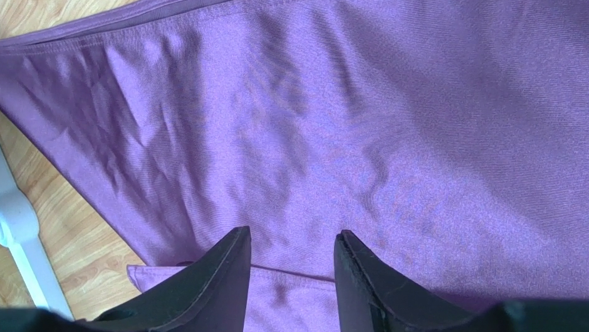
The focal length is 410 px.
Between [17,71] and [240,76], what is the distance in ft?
0.722

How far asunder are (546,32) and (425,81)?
0.045 m

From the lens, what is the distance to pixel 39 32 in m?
0.294

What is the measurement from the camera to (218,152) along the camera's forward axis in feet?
0.795

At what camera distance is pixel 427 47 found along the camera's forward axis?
0.540ft

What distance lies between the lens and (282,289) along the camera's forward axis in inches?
9.95

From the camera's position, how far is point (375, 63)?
0.582 feet

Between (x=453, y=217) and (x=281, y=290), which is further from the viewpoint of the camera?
(x=281, y=290)

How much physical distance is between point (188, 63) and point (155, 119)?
5.1 cm

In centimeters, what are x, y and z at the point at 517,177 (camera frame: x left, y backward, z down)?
(-9.0, -16.3, 0.5)

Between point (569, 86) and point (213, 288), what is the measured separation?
0.140 m

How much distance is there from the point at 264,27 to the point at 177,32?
0.059 metres

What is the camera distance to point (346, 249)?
11.5cm

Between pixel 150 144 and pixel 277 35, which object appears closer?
pixel 277 35

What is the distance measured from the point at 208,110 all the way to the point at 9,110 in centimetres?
23.1

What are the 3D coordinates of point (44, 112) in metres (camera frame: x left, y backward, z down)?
(0.203, -0.327, -0.043)

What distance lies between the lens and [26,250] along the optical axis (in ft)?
1.291

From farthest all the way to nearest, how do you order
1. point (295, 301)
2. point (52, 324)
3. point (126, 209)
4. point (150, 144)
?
point (126, 209)
point (150, 144)
point (295, 301)
point (52, 324)

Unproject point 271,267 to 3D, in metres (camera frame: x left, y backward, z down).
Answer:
(0.015, -0.252, 0.064)

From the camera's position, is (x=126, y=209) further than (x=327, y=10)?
Yes

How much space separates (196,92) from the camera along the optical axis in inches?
9.27

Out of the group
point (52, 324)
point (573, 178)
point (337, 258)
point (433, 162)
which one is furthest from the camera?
point (433, 162)

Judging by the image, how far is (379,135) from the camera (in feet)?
0.613
